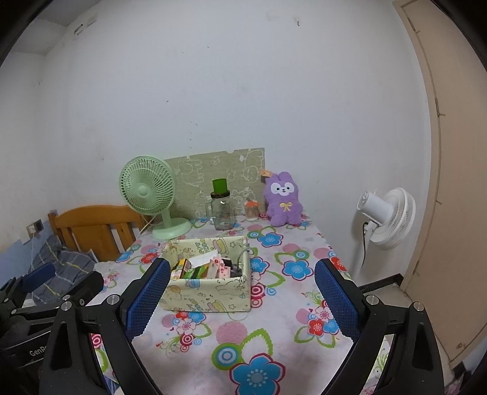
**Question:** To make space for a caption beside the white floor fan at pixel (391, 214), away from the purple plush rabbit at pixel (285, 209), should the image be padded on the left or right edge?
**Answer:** right

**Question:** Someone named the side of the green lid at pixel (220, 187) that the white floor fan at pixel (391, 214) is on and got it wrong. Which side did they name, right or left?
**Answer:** left

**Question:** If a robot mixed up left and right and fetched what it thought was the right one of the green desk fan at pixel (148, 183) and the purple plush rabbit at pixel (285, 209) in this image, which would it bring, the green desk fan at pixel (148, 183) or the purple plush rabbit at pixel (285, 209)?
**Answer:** the green desk fan

